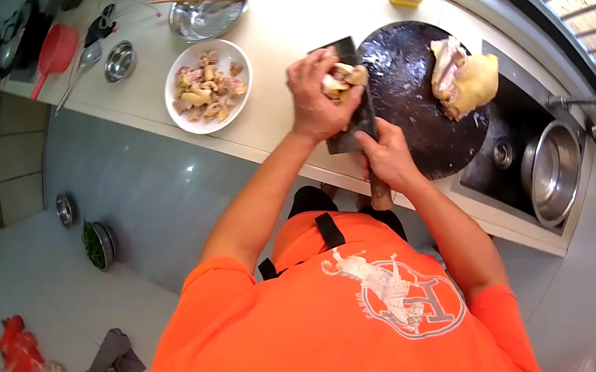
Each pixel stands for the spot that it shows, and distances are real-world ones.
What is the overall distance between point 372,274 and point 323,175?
0.952 ft

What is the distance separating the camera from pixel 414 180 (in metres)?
0.345

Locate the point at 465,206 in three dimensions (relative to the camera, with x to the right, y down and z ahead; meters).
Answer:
(0.437, 0.054, 0.533)

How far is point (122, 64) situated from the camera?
57.5cm

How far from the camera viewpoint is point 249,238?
1.185ft

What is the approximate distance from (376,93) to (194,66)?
0.429 meters

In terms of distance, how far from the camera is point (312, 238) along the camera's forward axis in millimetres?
451

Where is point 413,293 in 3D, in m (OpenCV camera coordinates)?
(0.153, 0.144, 0.280)

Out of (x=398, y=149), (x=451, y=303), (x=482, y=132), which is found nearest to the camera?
(x=451, y=303)

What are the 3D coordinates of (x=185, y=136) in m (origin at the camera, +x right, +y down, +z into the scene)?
(-0.278, -0.121, 0.556)

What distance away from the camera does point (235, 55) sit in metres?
0.503

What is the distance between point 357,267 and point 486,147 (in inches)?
29.31

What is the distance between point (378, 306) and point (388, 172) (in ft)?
0.656

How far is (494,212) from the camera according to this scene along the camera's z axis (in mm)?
526

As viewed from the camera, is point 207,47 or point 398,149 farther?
point 207,47

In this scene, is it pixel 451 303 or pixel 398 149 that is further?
pixel 398 149

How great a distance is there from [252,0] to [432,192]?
0.609 meters

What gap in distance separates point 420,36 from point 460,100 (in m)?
0.170

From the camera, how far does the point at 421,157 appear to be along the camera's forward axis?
481 millimetres

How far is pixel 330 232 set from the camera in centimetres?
43.4

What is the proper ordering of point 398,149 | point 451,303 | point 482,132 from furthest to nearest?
point 482,132 > point 398,149 > point 451,303

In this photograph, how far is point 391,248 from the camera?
0.384 m
